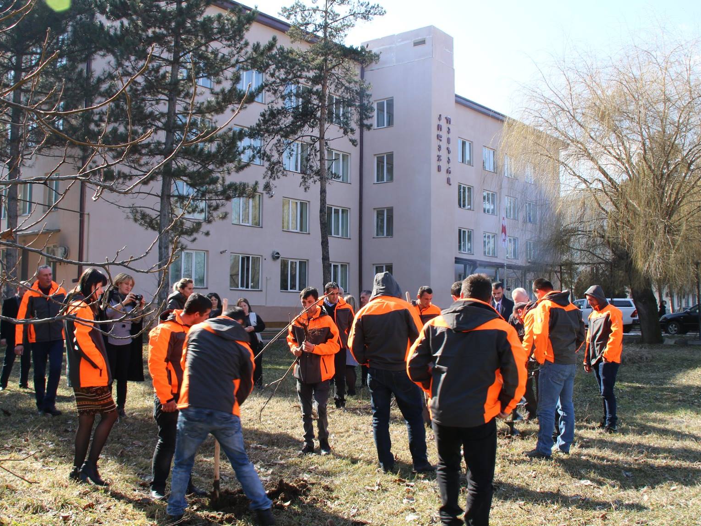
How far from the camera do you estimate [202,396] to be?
4.52 meters

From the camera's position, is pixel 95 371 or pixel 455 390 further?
pixel 95 371

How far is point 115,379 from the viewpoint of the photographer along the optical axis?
26.9 feet

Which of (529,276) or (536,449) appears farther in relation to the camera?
(529,276)

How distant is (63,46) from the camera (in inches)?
647

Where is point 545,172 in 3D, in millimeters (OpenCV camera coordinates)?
(6139, -2863, 20022)

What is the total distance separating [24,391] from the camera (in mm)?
9880

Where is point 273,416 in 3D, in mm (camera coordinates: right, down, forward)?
(-1095, 2185, 8878)

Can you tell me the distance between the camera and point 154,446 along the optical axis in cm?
702

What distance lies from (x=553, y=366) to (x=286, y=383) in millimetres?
6519

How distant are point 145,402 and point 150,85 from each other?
36.2 ft

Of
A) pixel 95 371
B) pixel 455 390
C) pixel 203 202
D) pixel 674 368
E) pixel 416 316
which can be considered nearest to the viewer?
pixel 455 390

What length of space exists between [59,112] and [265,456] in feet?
15.2

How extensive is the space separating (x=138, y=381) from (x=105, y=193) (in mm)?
13672

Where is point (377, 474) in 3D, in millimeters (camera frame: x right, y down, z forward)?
(256, 2048, 6073)

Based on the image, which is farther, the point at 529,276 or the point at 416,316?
the point at 529,276

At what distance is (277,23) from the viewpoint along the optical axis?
29029 millimetres

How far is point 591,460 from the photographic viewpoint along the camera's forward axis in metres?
6.71

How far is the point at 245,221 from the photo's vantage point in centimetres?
2753

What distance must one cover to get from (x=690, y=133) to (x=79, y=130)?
54.8 feet

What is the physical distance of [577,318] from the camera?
697 centimetres

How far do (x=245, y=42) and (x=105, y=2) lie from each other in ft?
13.3

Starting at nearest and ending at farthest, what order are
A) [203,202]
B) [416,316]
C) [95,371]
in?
[95,371], [416,316], [203,202]
